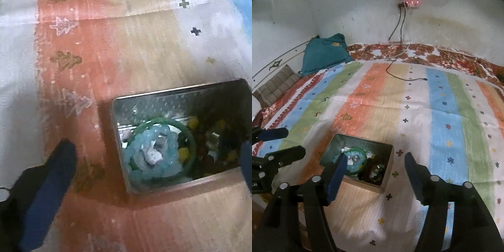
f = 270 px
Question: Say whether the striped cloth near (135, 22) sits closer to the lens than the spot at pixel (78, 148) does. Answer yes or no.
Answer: No

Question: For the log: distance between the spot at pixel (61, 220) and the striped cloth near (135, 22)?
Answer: Roughly 28.6 centimeters

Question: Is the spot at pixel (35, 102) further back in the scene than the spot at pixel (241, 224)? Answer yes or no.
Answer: Yes

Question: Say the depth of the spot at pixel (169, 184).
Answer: Roughly 27.0 centimeters

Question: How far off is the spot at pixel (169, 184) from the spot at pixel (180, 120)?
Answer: Roughly 7.5 centimeters

